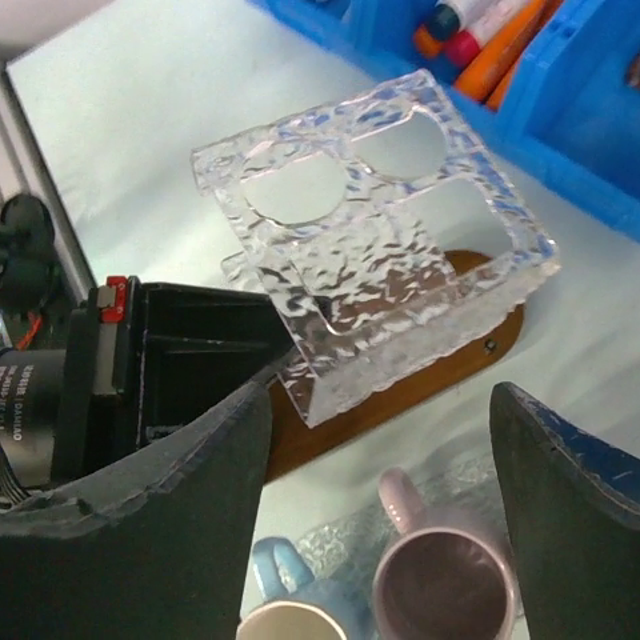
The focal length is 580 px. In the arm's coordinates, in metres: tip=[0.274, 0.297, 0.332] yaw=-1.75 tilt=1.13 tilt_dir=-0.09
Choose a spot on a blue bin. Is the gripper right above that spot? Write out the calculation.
Blue bin: at (636, 163)
Going straight down, the gripper lands at: (453, 437)
Offset right in the picture ≈ 0.163 m
Offset up in the picture ≈ 0.229 m
Picture right, in the arm's axes = (cos(yaw), sin(yaw)) = (cos(-1.75), sin(-1.75)) = (-0.178, -0.984)
Picture up, in the arm's axes = (-sin(yaw), cos(yaw)) = (0.984, -0.178)
Move = offset right × picture right + offset up × picture up = 0.163 × (-0.178, -0.984) + 0.229 × (0.984, -0.178) = (0.196, -0.201) m
New position = tip + move = (0.274, 0.297) + (0.196, -0.201) = (0.470, 0.096) m
Length of the move = √(0.196² + (-0.201)²) = 0.281 m
Lined up (within 0.02 m)? 0.281 ≥ 0.02, so no
